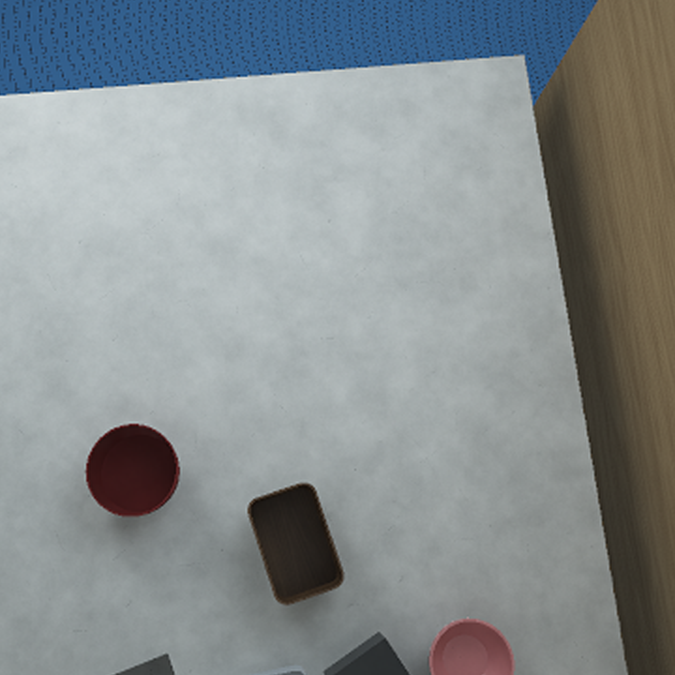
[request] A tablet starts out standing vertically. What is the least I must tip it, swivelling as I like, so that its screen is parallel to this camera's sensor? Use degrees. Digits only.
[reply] 76
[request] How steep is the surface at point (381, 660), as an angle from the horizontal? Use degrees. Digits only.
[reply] 0
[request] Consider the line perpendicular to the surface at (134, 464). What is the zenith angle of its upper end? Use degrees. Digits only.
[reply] 0
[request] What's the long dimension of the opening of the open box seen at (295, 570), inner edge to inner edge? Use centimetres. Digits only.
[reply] 13.5
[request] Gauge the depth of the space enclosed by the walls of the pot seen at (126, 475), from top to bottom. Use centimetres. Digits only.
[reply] 6.6
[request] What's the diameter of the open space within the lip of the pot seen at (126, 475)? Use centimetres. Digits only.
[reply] 11.8
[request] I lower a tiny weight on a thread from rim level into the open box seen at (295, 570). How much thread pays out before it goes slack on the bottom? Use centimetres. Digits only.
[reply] 8.5
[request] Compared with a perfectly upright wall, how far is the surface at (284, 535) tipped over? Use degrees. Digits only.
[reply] 90
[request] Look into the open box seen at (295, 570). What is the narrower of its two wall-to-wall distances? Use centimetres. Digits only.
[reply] 8.8
